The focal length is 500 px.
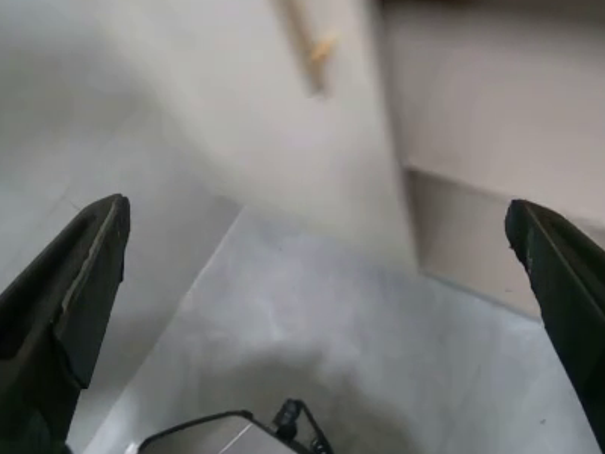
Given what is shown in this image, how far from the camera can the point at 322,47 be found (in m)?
0.378

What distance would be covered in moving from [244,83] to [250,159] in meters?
0.163

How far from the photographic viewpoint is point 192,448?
29.99 inches

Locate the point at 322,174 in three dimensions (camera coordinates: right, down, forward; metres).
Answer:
(0.023, -0.059, 0.562)

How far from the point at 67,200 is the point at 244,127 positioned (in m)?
0.321

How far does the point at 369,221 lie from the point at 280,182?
0.421ft

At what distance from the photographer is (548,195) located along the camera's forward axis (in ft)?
1.310

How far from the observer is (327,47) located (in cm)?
37.7

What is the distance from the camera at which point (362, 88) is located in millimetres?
401

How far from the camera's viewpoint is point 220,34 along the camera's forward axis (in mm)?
432

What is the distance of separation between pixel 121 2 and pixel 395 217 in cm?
36.1

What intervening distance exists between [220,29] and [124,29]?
0.522ft

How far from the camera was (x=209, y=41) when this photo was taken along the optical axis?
17.88 inches

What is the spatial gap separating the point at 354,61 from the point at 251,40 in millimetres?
95

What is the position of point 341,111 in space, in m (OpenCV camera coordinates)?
(0.034, -0.102, 0.439)

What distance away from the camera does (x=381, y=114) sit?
1.368 ft

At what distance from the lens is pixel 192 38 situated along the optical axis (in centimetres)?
46.4

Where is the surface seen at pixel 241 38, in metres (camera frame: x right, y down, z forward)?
(-0.052, -0.161, 0.420)
